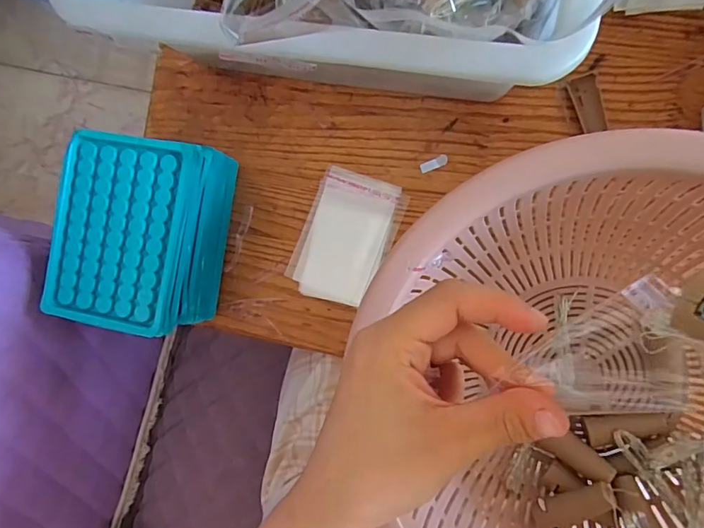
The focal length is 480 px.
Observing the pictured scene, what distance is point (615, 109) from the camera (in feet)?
1.143

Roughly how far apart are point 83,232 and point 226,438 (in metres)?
0.257

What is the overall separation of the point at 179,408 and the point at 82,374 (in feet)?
0.420

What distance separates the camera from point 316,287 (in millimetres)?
385

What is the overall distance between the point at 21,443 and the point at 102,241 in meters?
0.180

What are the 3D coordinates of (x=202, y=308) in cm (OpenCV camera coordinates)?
(-11.4, 3.4, 37.3)

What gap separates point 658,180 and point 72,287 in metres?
0.377

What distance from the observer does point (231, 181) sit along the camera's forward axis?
38.5cm

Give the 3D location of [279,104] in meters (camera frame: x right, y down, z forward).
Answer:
(-0.059, -0.131, 0.399)

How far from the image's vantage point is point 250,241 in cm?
40.0

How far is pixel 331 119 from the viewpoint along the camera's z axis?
1.288 ft

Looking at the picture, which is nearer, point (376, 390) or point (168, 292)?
point (376, 390)

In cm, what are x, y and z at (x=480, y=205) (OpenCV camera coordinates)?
(6.8, -3.1, 25.6)

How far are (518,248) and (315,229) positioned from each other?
0.155 metres

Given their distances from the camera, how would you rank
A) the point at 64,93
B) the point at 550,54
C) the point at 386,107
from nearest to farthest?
the point at 550,54, the point at 386,107, the point at 64,93

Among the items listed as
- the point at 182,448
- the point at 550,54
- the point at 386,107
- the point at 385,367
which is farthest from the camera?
the point at 182,448

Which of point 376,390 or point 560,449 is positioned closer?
point 376,390

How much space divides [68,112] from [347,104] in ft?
2.873

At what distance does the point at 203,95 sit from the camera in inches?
16.07

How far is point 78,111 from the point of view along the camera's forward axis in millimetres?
1025

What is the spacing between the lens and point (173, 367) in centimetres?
52.5

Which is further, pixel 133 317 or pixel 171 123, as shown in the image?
pixel 171 123

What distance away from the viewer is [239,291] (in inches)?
15.79
